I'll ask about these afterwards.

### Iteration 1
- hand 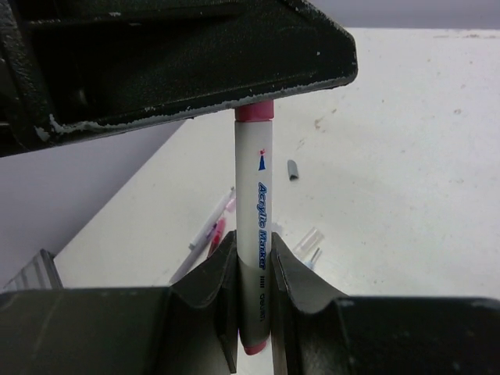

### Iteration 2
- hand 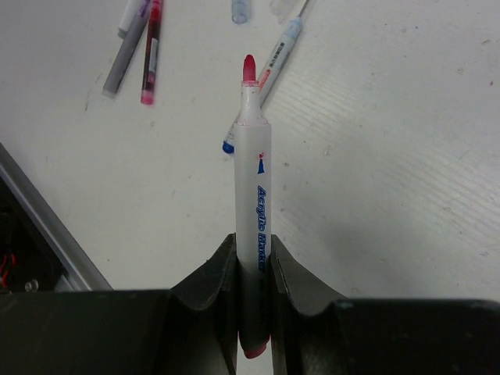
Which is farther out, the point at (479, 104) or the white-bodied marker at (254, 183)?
The point at (479, 104).
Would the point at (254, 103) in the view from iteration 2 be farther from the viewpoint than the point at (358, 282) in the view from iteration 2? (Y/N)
N.
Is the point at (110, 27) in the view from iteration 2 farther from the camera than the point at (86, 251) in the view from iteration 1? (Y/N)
N.
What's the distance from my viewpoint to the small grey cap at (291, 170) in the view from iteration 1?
Roughly 432 mm.
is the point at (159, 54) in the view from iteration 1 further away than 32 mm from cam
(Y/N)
Y.
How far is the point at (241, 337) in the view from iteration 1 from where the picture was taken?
Roughly 114 mm.
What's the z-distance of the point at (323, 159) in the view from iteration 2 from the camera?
Roughly 206 mm.
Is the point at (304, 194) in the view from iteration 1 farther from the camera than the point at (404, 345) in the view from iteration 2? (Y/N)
Y.
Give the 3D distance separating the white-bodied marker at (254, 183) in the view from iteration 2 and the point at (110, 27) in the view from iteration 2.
Roughly 302 mm.
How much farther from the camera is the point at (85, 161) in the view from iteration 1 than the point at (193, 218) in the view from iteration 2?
342 mm.
